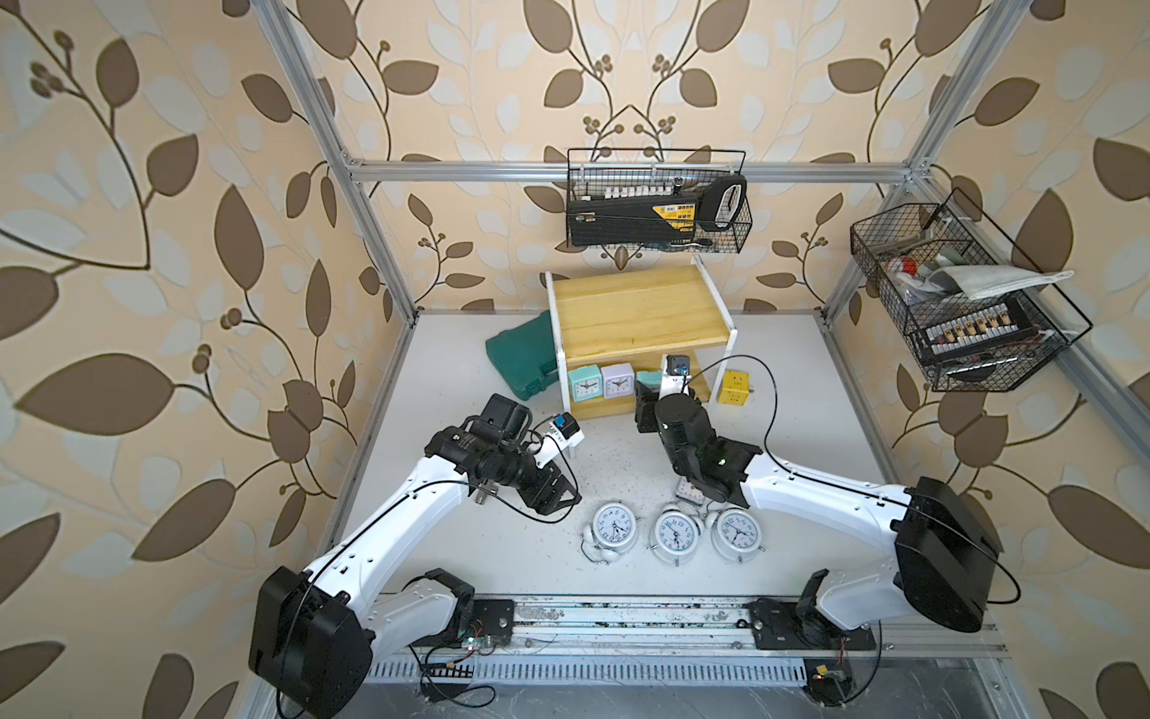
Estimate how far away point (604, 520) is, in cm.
83.6
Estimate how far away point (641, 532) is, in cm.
85.7
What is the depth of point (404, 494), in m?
0.498
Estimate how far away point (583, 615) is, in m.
0.768
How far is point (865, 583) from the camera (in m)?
0.555
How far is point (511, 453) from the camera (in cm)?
66.3
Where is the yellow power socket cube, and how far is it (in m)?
(735, 389), 1.002 m
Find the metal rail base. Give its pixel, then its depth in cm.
(667, 640), 74.4 cm
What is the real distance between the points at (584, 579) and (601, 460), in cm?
23.7
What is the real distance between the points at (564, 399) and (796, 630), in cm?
54.9
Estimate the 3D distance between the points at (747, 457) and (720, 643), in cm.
37.1
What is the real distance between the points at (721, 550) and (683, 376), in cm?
37.6
